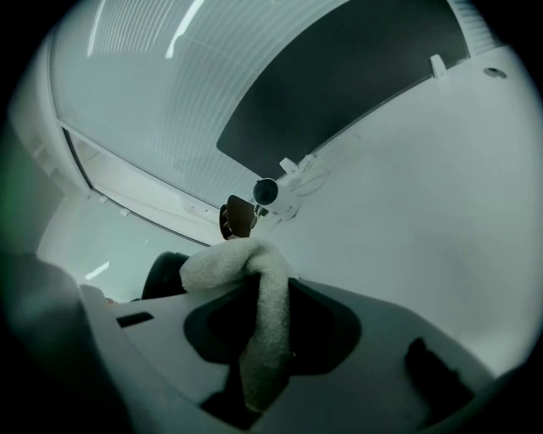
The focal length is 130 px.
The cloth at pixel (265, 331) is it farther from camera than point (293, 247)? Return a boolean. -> False
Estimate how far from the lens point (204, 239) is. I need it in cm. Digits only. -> 151.7
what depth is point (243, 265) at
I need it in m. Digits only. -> 0.094
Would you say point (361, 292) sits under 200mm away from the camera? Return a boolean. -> True
